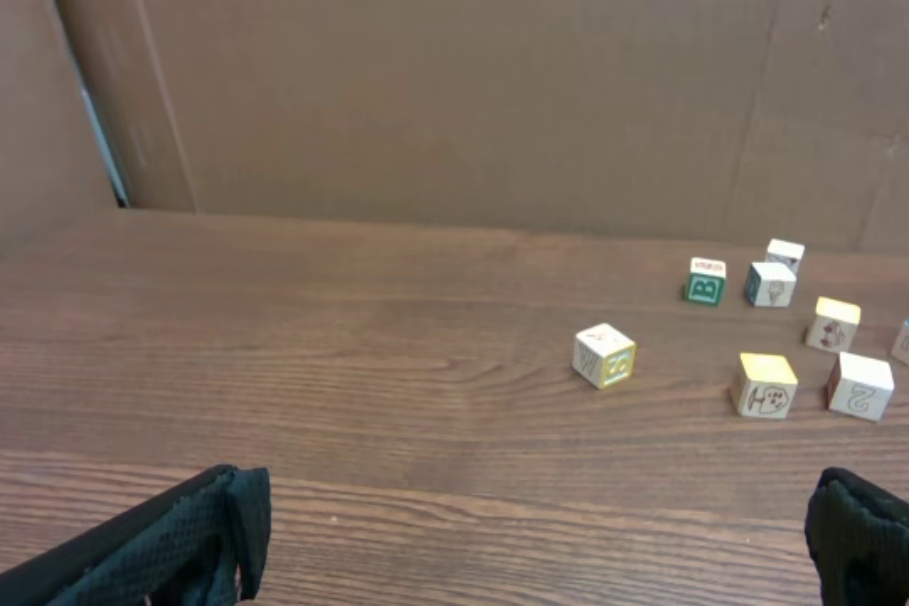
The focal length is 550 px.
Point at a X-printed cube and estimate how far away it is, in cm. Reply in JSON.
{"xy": [707, 270], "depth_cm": 48.0}
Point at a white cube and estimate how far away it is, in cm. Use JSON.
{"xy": [861, 377], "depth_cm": 35.2}
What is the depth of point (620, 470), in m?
0.318
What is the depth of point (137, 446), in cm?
32.7
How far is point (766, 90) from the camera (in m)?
0.531
